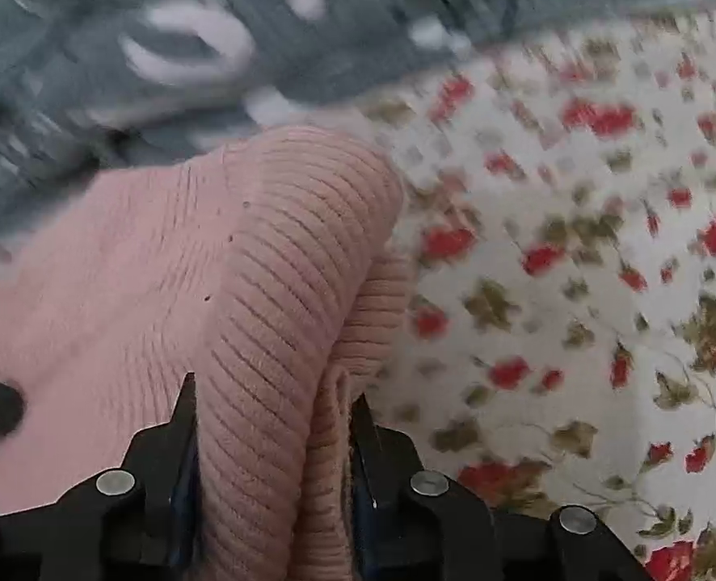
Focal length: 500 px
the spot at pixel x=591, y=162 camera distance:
20 centimetres
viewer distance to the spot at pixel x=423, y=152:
26 centimetres
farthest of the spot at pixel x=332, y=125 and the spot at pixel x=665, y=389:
the spot at pixel x=332, y=125
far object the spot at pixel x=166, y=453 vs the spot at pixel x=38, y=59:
the spot at pixel x=38, y=59
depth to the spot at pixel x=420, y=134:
27 centimetres
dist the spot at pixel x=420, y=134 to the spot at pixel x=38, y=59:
34 centimetres
